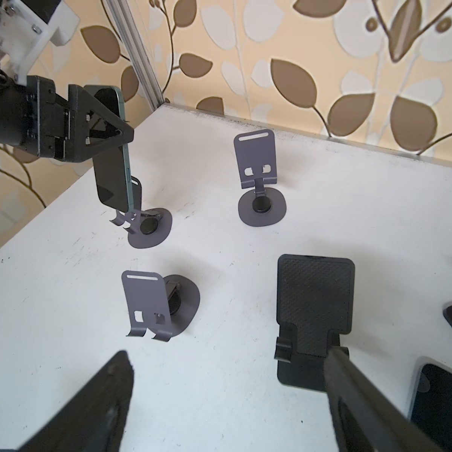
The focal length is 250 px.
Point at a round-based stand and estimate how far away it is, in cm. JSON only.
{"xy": [258, 219], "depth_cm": 42.8}
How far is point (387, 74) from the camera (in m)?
0.41
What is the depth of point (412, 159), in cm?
44.2
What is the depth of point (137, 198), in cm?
37.8
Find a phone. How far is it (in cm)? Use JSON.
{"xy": [110, 162], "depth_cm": 33.0}
